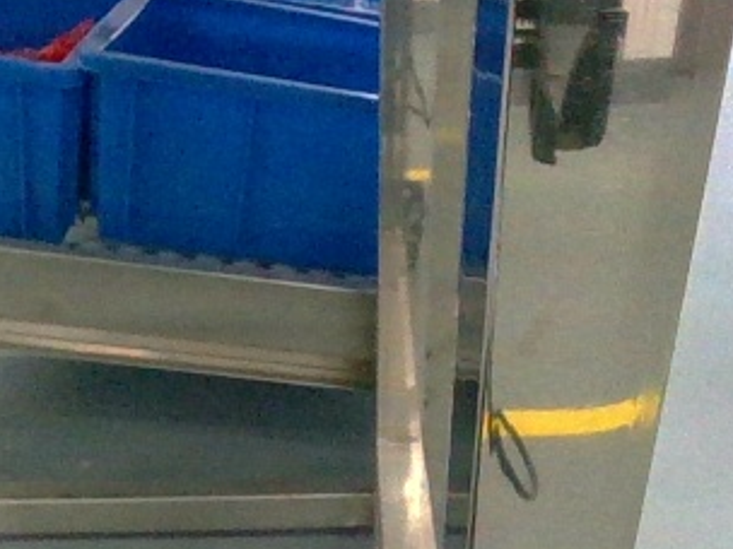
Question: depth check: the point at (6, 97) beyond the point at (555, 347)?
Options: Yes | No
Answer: Yes

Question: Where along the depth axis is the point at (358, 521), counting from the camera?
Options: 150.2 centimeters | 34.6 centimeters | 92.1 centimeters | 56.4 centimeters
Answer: 92.1 centimeters

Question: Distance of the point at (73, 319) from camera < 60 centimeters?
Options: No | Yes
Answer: No

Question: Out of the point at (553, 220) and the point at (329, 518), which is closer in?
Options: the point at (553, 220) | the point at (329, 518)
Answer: the point at (553, 220)

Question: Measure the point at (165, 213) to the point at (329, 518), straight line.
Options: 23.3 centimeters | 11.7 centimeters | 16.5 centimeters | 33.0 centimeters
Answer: 33.0 centimeters

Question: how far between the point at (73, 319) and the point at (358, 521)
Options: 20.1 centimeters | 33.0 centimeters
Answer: 33.0 centimeters

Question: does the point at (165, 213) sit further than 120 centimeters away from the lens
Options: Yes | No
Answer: No

